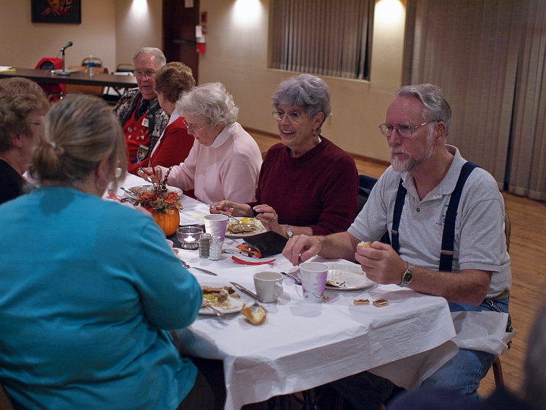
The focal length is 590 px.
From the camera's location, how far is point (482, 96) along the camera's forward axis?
639 centimetres

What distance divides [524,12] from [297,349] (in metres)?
5.48

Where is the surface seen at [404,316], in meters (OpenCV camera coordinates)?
(0.38, 0.32, 1.70)

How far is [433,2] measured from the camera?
672cm

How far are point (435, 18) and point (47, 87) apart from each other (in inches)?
220

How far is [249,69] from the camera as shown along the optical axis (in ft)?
32.6

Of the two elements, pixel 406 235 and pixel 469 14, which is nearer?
pixel 406 235

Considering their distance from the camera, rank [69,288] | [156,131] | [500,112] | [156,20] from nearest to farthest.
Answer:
[69,288] < [156,131] < [500,112] < [156,20]

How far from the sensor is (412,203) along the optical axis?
2117 mm

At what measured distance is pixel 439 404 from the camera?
0.72m

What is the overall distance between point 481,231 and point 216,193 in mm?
1559

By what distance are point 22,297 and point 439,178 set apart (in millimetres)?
1411

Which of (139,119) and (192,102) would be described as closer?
(192,102)

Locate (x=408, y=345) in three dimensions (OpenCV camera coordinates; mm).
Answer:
(398, 413, 1733)

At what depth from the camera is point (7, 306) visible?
1266mm

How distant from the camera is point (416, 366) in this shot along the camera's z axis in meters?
1.87

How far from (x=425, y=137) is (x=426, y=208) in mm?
249

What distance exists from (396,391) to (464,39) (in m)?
5.26

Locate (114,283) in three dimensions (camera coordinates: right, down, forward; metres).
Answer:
(-0.34, 0.17, 1.27)

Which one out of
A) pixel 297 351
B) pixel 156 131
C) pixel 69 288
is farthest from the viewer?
pixel 156 131

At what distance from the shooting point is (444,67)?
676cm

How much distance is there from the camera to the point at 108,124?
1.36 metres

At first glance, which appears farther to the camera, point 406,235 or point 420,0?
point 420,0
